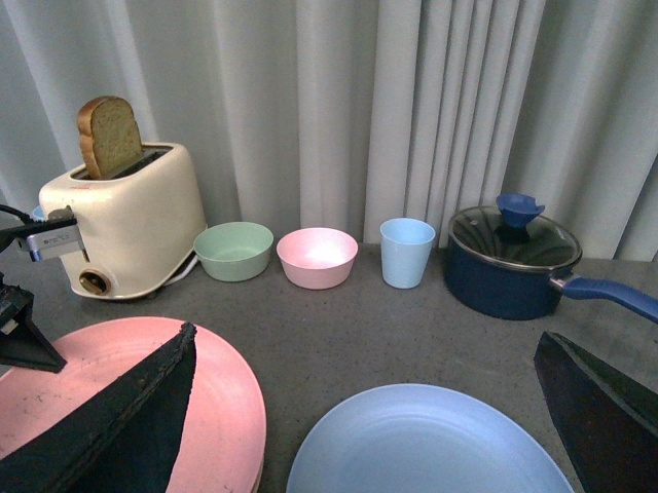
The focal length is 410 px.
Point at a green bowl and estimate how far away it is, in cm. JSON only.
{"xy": [233, 250], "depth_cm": 64.9}
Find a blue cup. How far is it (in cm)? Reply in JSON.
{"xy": [408, 252], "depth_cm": 53.6}
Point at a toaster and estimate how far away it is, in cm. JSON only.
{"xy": [118, 220], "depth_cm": 47.8}
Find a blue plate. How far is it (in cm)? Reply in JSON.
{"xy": [432, 443], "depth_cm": 36.8}
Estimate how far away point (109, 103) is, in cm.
52.9
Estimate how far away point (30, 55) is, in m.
0.572
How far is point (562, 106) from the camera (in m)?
0.547
